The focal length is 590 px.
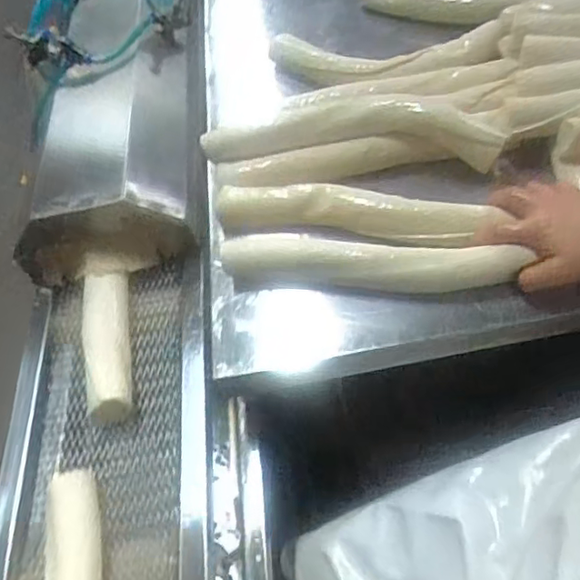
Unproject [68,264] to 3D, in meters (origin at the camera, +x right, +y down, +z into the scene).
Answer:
(-0.256, -0.029, 0.716)

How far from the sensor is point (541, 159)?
0.688 metres

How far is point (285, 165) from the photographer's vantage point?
73.8 centimetres

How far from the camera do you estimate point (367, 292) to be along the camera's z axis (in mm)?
632

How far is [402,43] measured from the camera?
2.990 ft

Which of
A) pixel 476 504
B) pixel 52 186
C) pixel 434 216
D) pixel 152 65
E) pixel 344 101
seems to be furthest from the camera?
pixel 52 186

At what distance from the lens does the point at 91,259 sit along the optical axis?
0.695 m

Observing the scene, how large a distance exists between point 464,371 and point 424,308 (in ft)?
0.439

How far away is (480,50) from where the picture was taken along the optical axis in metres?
0.766

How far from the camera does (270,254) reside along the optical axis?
66.1 centimetres

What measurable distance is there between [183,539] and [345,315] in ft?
0.890

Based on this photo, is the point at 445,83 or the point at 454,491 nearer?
the point at 454,491

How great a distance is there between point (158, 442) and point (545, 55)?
0.620m

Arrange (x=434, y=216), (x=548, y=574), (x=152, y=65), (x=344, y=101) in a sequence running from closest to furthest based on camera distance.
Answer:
1. (x=548, y=574)
2. (x=434, y=216)
3. (x=344, y=101)
4. (x=152, y=65)

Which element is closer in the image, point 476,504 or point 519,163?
point 476,504

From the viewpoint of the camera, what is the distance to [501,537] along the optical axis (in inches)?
21.17

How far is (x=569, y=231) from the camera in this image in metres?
0.550

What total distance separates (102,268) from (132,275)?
3.8 cm

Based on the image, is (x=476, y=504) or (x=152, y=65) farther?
(x=152, y=65)

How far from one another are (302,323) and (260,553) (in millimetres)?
246

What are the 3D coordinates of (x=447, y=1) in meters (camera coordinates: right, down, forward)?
(0.225, -0.410, 0.844)

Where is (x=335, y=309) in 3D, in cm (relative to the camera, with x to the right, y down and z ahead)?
(5.0, 2.1, 63.4)

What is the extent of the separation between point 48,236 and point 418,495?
507mm
